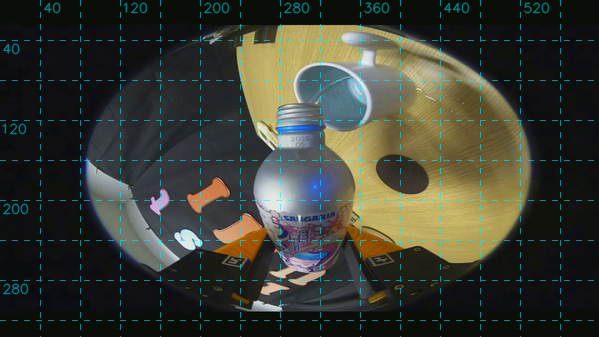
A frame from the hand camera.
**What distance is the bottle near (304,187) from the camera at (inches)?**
2.7 in

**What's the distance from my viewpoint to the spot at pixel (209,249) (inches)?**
19.7 in

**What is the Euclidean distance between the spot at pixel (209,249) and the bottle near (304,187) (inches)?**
29.1 in

